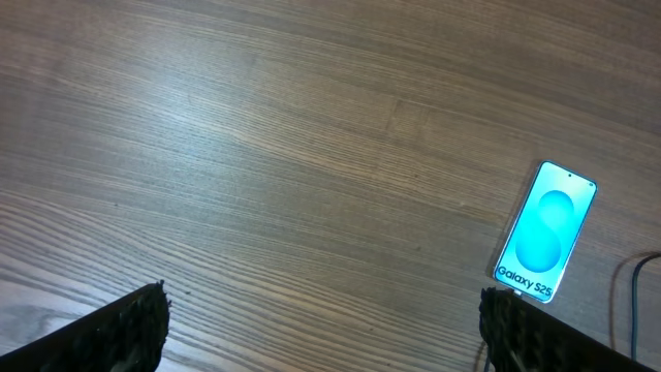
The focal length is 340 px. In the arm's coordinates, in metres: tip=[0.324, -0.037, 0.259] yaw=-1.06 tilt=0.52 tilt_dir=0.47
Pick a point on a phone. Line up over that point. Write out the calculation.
Phone: at (544, 231)
Where the gripper would land: (323, 234)
Error right in the picture ≈ 0.248 m
Error up in the picture ≈ 0.004 m
Picture right, in the arm's axes = (cos(yaw), sin(yaw)) = (cos(-1.06), sin(-1.06)) = (0.489, -0.872)
Picture up, in the arm's axes = (-sin(yaw), cos(yaw)) = (0.872, 0.489)
Move = error right × picture right + error up × picture up = 0.248 × (0.489, -0.872) + 0.004 × (0.872, 0.489) = (0.125, -0.214) m
Goal = tip + move = (0.324, -0.037) + (0.125, -0.214) = (0.449, -0.251) m
Length of the move = √(0.125² + (-0.214)²) = 0.248 m
Lined up already (within 0.02 m)? 0.248 ≥ 0.02, so no
